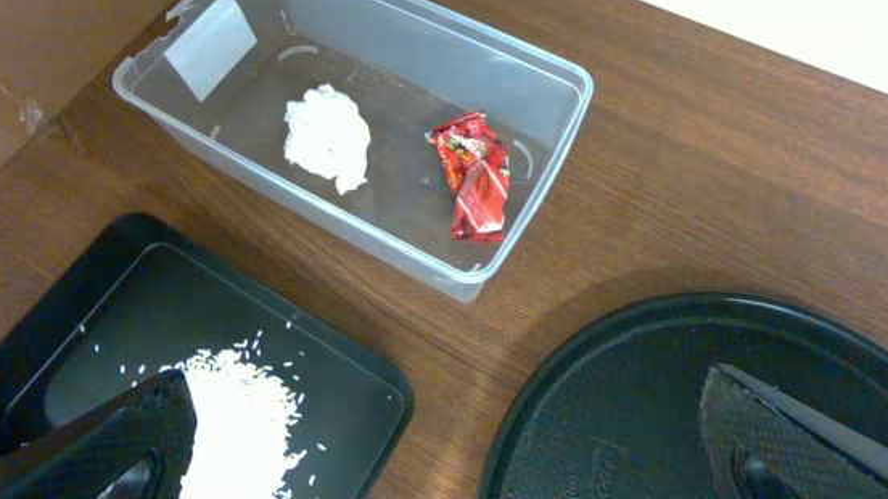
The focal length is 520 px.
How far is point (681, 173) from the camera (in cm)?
45.8
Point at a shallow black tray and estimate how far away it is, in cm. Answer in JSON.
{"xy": [148, 303], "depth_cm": 40.0}
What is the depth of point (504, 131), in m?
0.47
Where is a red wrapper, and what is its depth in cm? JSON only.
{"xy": [470, 147], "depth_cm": 42.8}
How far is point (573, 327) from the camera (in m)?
0.40
